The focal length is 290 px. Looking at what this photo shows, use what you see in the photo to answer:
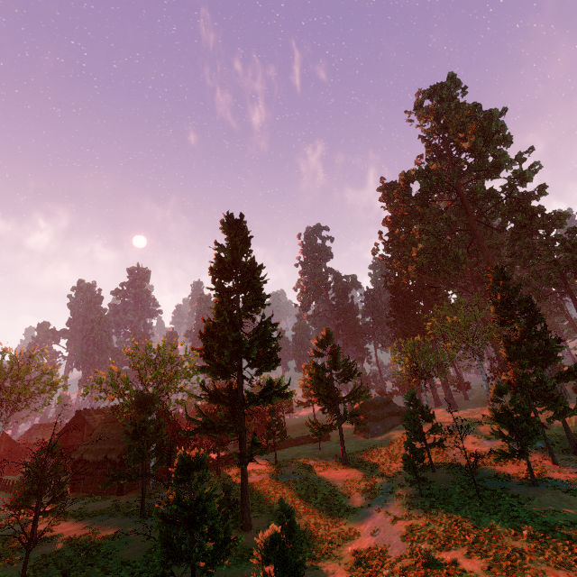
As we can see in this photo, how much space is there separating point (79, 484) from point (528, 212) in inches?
2565

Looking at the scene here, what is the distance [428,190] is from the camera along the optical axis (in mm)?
47156

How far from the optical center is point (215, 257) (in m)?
24.5

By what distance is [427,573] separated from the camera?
1204 centimetres

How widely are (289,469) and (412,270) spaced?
1264 inches

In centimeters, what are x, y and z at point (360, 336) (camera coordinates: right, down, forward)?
(1798, 1210, 7238)

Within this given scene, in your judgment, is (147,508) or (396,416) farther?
(396,416)

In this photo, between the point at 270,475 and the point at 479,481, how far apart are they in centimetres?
1814

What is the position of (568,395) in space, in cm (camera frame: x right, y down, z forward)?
(3073, 1173, 3167)

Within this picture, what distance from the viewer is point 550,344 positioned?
23.7 meters

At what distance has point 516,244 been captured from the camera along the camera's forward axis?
138 feet

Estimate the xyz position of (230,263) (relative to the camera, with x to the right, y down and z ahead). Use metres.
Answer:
(-4.92, -2.10, 24.41)

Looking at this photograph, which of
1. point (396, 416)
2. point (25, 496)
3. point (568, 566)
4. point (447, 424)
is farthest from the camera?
point (396, 416)

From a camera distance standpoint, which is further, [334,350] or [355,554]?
[334,350]

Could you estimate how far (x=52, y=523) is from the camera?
22062 mm

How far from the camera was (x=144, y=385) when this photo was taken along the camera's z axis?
28.8 m

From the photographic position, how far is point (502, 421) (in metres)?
19.7

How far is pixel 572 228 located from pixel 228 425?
4838 centimetres

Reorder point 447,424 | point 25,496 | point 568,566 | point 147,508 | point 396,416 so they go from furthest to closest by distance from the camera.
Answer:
point 396,416
point 447,424
point 147,508
point 25,496
point 568,566

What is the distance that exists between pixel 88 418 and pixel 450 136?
7006 cm

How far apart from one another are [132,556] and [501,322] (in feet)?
109

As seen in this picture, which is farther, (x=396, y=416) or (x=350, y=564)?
(x=396, y=416)

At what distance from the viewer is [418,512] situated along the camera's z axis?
17.7m
